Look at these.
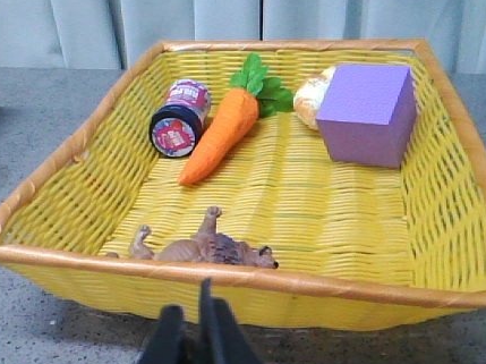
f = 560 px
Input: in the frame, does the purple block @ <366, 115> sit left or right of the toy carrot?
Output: Right
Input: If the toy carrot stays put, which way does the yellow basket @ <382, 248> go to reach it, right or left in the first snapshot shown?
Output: Left
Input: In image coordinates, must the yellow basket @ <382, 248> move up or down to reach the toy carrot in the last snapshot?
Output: Up
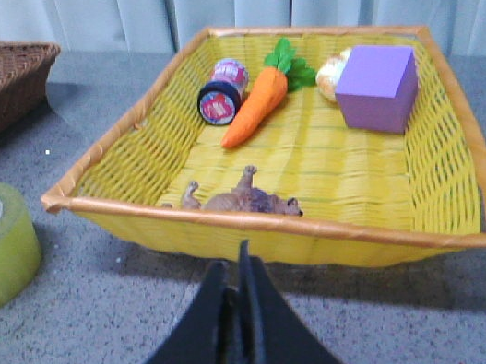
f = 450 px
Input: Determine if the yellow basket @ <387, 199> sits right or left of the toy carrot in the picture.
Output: Right
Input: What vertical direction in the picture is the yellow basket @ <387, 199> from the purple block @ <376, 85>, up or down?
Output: Down
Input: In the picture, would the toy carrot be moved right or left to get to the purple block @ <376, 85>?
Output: Right
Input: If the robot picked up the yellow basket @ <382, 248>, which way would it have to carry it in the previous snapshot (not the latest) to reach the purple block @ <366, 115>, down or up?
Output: Up
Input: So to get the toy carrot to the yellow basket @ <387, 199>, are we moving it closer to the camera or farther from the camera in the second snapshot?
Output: Closer
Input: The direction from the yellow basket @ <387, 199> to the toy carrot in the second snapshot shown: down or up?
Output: Up
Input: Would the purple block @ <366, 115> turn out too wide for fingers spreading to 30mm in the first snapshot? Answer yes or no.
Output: Yes
